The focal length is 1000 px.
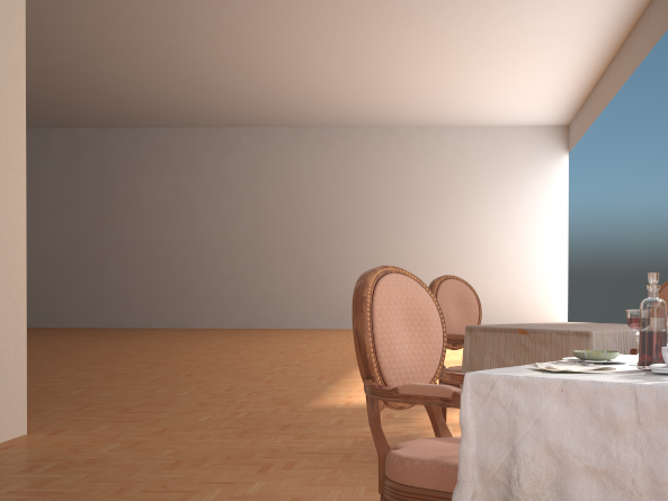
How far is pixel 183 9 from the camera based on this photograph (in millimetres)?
11674

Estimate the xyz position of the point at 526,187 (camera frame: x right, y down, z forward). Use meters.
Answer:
(3.77, -1.24, 19.40)

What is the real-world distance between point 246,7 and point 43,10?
7.71 ft

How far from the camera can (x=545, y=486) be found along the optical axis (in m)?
2.07

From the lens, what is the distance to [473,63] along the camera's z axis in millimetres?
14122

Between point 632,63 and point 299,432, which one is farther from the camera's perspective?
point 632,63

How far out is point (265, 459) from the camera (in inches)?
196

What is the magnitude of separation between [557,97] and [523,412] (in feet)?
49.3

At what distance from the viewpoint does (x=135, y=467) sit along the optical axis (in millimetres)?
4800

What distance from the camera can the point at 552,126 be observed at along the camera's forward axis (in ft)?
63.6

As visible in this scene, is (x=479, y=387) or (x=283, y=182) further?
(x=283, y=182)

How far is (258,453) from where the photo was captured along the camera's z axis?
5.18 meters

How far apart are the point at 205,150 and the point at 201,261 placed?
2218mm

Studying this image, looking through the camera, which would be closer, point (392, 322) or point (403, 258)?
point (392, 322)

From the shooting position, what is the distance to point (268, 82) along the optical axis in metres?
15.7

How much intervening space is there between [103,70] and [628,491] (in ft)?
46.0

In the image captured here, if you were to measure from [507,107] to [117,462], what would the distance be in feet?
44.9

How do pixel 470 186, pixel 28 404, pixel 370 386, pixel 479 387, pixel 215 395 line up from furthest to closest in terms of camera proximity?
1. pixel 470 186
2. pixel 215 395
3. pixel 28 404
4. pixel 370 386
5. pixel 479 387

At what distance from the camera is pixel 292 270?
1995cm

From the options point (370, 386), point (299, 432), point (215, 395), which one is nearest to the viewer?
point (370, 386)

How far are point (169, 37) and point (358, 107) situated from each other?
5378 mm

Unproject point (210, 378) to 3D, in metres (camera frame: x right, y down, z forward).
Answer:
(-1.14, 1.19, 9.32)

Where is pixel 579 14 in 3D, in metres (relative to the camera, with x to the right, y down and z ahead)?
(2.83, -2.72, 11.46)
